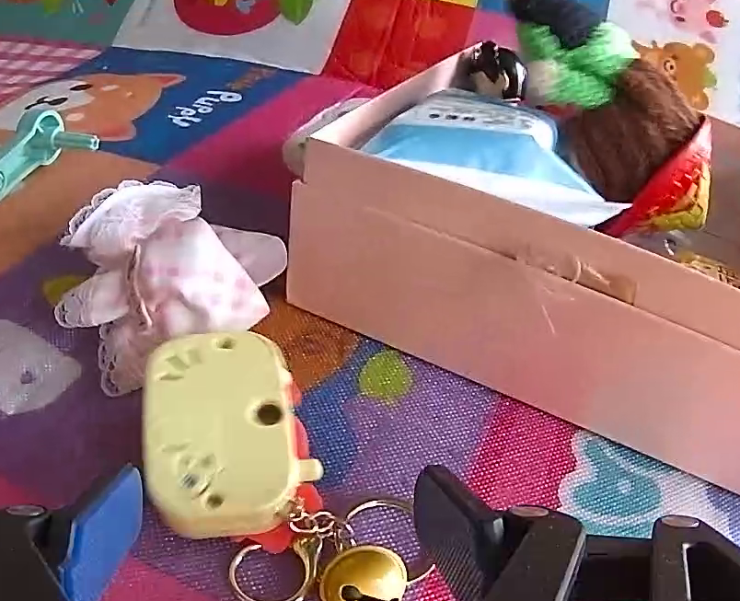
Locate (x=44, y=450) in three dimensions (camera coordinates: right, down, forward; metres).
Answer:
(-0.097, 0.046, 0.187)

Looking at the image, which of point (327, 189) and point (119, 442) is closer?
point (119, 442)

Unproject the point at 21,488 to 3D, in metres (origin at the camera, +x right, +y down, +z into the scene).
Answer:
(-0.099, 0.054, 0.174)

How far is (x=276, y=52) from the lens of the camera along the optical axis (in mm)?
514

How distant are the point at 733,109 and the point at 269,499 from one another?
463 mm

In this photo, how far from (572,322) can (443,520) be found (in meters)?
0.113

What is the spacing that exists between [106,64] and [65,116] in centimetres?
12.9

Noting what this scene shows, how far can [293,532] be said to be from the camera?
0.561 feet

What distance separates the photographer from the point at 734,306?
18.0 cm

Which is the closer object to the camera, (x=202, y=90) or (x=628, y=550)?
(x=628, y=550)

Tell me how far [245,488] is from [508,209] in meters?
0.114

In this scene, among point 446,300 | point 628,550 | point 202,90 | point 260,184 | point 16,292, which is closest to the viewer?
point 628,550

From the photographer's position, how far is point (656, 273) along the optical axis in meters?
0.187

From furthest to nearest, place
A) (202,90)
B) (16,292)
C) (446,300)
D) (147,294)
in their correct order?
(202,90), (16,292), (446,300), (147,294)

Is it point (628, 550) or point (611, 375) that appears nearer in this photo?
point (628, 550)

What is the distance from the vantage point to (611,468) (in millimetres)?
212

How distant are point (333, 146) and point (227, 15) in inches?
14.98

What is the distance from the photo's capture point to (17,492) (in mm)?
172

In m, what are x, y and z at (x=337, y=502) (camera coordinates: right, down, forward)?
(-0.008, 0.057, 0.189)

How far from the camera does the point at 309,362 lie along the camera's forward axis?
0.237 metres

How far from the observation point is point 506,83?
337mm

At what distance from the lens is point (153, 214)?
0.227 meters

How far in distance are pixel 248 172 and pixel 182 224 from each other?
0.143 metres
